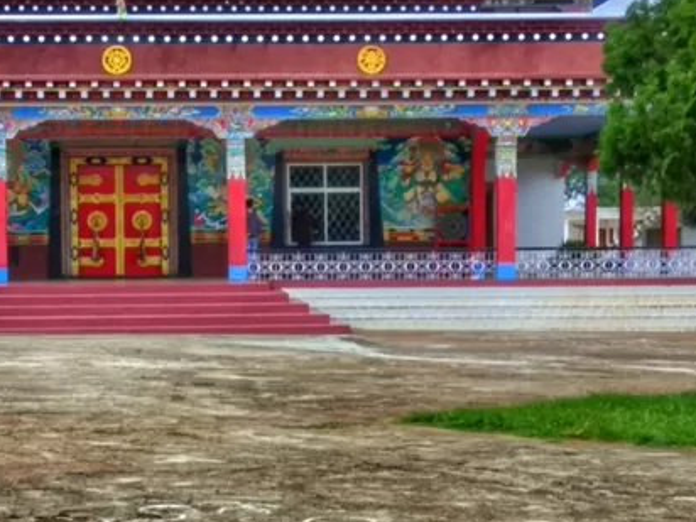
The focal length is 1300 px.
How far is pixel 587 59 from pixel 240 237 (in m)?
6.92

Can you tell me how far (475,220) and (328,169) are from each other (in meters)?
2.98

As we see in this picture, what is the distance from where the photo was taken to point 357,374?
14.2 m

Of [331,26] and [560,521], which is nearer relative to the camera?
[560,521]

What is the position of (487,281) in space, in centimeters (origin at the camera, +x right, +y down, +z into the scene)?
(245, 37, 2321)

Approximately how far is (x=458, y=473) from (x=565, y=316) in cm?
1552

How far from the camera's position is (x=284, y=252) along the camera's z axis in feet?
79.7

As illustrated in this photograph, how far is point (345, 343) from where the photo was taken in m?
18.7

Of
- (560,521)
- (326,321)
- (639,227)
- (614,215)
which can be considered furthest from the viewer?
(614,215)

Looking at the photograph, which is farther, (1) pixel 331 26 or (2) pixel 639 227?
(2) pixel 639 227

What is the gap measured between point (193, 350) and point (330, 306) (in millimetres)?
6206

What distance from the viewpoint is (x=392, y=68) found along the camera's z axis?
23.4 metres

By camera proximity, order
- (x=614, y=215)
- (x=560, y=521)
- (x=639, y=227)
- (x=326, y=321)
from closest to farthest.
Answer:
1. (x=560, y=521)
2. (x=326, y=321)
3. (x=639, y=227)
4. (x=614, y=215)

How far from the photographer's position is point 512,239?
2297cm

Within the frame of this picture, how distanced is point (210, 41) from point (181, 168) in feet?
8.51

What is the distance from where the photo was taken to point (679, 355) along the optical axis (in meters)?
18.2

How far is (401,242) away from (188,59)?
5402 millimetres

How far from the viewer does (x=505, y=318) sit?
22861mm

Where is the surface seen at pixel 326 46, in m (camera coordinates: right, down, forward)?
(-0.40, -3.85, 23.51)

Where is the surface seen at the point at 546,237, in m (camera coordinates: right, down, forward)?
(3.96, -0.46, 26.29)

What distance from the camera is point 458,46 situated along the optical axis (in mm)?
23450

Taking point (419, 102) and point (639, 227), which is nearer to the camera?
point (419, 102)

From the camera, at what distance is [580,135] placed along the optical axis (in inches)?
1011
